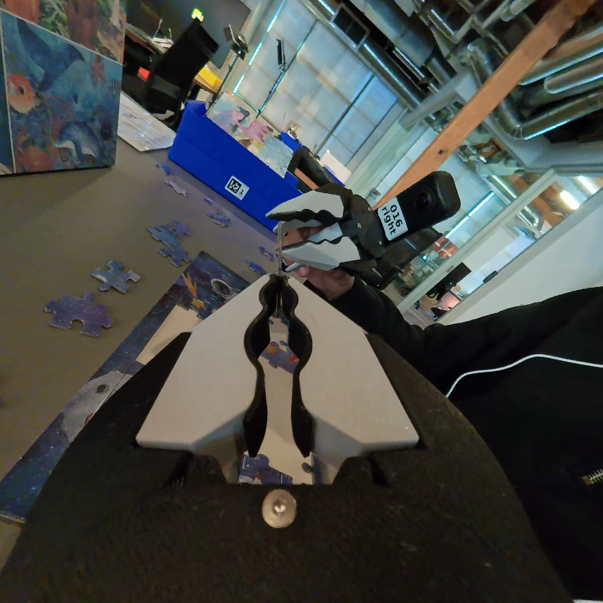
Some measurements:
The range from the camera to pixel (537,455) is 27.9 centimeters.
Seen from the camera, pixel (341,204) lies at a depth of 30.3 centimeters.
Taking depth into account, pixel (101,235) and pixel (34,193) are 5.9 centimeters apart.
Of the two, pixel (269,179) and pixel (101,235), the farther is pixel (269,179).
